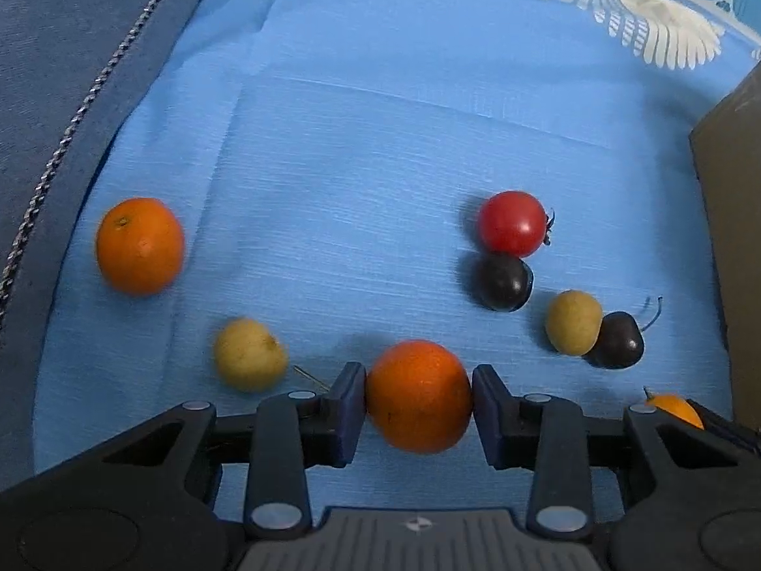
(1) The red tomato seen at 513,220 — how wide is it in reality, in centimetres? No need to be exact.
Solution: 3 centimetres, roughly.
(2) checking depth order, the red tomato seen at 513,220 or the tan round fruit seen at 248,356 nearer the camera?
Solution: Going with the tan round fruit.
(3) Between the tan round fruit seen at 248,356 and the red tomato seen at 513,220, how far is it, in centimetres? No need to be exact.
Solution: Approximately 13 centimetres.
